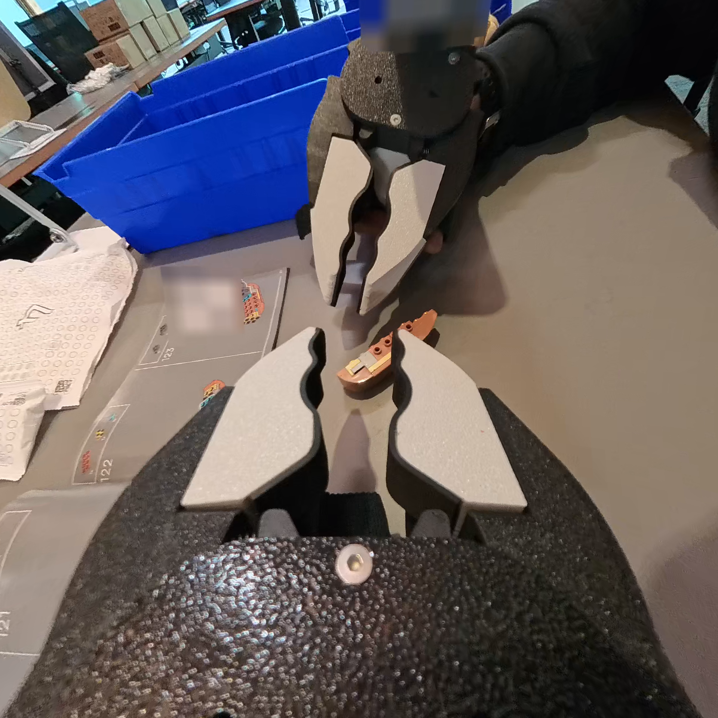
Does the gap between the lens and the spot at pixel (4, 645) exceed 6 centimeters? yes
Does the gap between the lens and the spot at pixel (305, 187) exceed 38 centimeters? no
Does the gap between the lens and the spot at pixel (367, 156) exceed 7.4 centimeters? yes
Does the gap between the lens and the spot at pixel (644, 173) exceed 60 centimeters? no
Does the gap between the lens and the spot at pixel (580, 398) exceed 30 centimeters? no
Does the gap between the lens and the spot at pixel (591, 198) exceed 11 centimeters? yes
